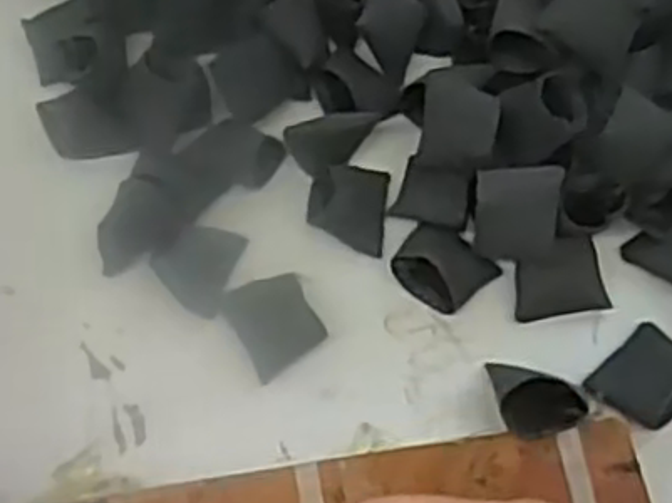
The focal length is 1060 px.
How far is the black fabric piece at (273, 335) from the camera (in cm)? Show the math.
Endpoints: (251, 281), (296, 361)
True span ≈ 4.0 cm
Apparent span = √((296 − 251)² + (361 − 281)²) = 92 px
Depth = focal length × true span / apparent span = 1060 × 4.0 / 92 = 46.1 cm
